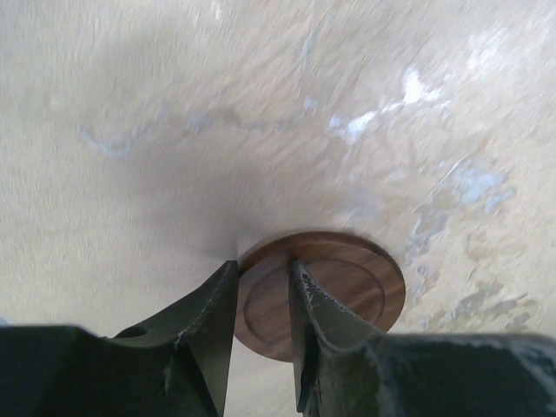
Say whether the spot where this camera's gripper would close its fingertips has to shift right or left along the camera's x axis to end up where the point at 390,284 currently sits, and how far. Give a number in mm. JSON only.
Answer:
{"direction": "right", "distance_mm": 59}

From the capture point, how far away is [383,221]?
0.485 ft

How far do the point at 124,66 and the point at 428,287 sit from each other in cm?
16.5

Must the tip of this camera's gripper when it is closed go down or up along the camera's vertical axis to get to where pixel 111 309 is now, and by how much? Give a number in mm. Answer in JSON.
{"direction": "down", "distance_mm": 25}

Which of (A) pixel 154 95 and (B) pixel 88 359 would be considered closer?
(B) pixel 88 359

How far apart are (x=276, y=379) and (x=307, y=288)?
0.132 meters

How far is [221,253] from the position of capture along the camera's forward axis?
152 mm

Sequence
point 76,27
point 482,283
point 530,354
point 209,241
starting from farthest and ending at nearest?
point 482,283
point 209,241
point 76,27
point 530,354

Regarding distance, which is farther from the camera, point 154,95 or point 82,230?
point 82,230

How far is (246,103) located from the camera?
117 millimetres

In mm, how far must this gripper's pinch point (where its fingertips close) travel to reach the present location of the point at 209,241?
26

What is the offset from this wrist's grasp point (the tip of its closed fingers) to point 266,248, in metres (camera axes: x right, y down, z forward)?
(0.001, -0.008, 0.002)

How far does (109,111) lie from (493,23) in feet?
0.427

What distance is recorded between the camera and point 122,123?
118mm

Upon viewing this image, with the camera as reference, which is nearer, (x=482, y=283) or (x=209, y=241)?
(x=209, y=241)

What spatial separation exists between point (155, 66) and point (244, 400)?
8.18 inches

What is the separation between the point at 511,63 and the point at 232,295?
0.127 metres

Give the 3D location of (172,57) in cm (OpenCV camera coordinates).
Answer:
(-3.5, -4.9, 10.8)

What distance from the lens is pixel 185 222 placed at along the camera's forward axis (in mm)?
142

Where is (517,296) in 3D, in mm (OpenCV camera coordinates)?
(127, 46, 180)

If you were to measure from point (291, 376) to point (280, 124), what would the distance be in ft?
0.532

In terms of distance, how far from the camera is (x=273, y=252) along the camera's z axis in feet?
0.487

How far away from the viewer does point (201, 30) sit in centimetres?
10.4

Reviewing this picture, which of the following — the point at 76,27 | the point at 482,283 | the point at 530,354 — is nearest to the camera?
the point at 530,354

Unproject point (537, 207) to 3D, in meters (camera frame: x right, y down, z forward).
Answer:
(0.113, -0.002, 0.148)

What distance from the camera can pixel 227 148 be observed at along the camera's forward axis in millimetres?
125

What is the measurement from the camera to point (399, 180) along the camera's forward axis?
5.38 inches
